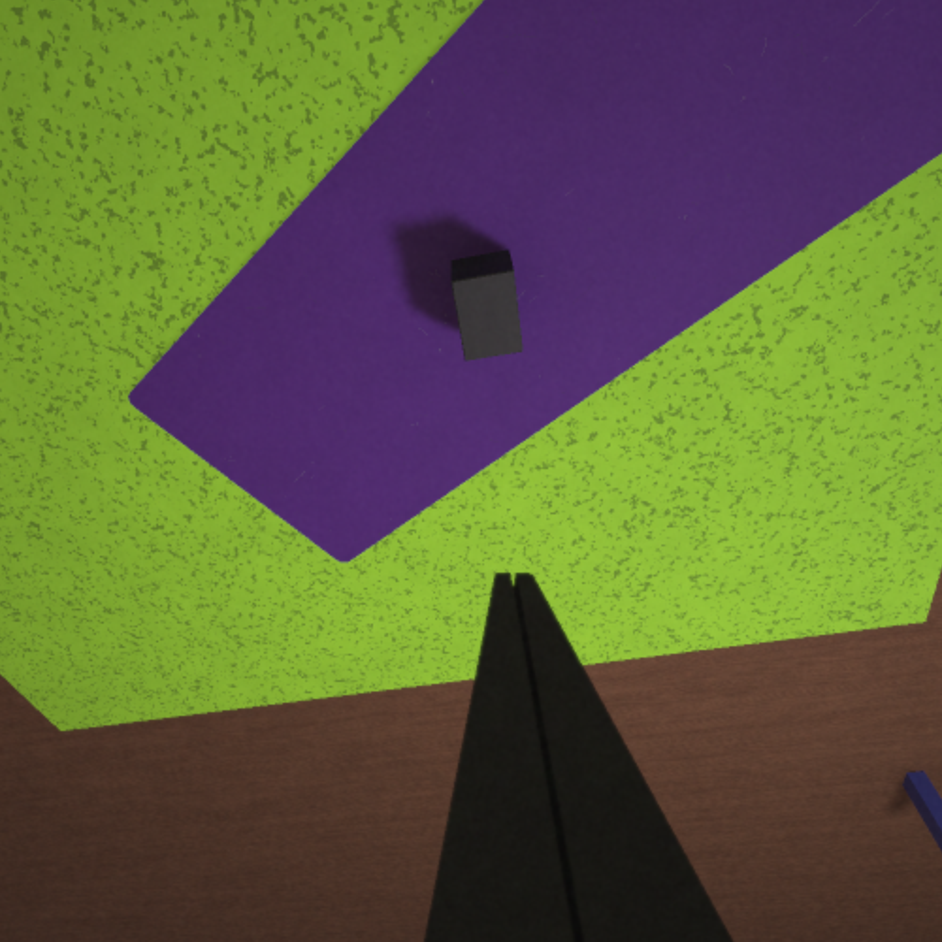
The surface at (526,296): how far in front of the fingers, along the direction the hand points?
Approximately 329mm.
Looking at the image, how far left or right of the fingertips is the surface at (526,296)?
Right by 50mm.
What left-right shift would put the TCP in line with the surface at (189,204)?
Left by 173mm.
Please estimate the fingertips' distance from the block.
Approximately 295mm.
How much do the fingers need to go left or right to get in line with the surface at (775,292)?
Right by 216mm.
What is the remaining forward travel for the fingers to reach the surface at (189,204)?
Approximately 339mm.
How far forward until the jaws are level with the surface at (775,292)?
Approximately 325mm.
